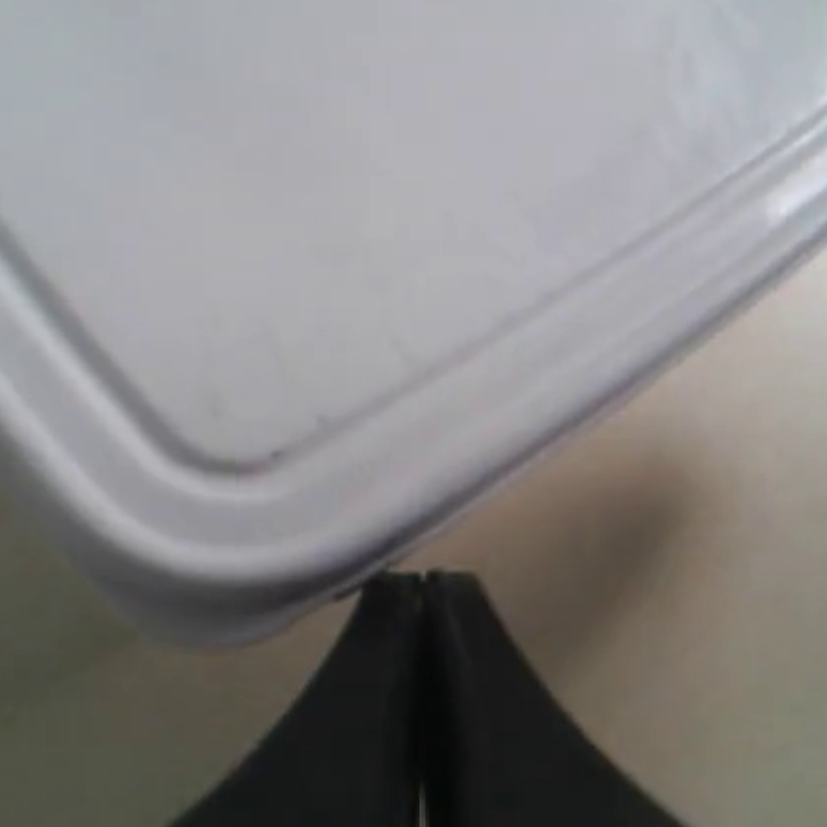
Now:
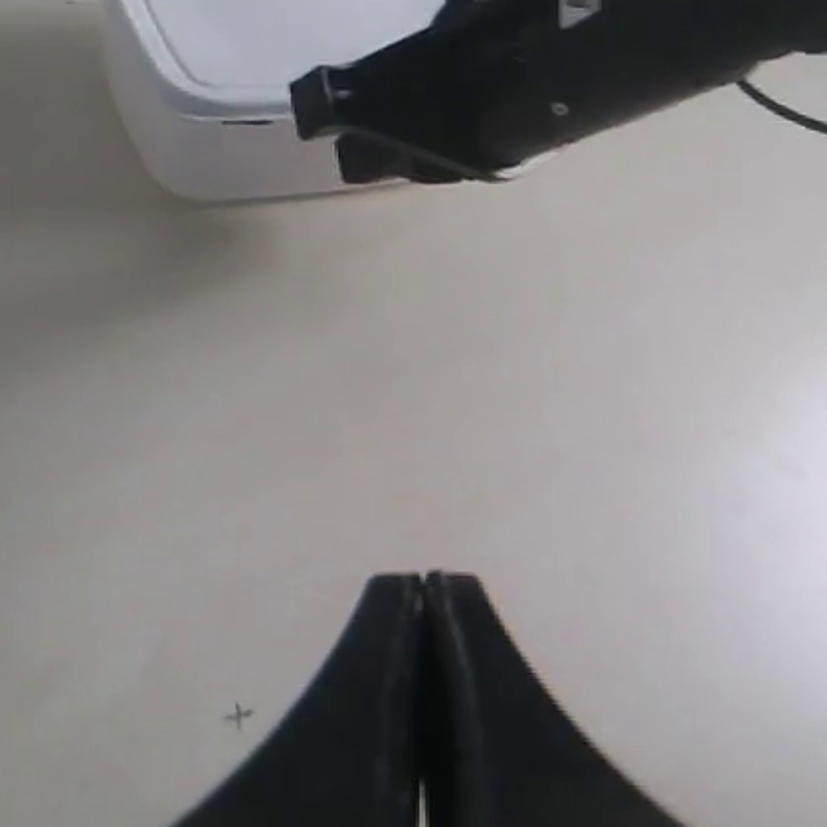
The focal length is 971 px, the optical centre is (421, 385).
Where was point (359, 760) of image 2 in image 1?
on the gripper
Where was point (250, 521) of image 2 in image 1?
out of view
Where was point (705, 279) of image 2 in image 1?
out of view
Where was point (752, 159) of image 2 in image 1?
out of view
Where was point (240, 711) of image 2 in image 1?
out of view
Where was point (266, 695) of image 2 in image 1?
out of view
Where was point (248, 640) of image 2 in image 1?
out of view
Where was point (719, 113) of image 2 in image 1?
out of view
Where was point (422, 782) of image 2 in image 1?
on the gripper
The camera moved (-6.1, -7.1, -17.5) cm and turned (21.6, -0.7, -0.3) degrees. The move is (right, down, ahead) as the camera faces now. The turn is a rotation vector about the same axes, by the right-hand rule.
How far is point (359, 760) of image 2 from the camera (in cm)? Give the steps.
Same point in image 1: it moves with the camera, so can't triangulate
Depth ≈ 7.6 cm
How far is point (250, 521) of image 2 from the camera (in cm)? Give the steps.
Same point in image 1: out of view, so can't triangulate
Depth ≈ 36.4 cm
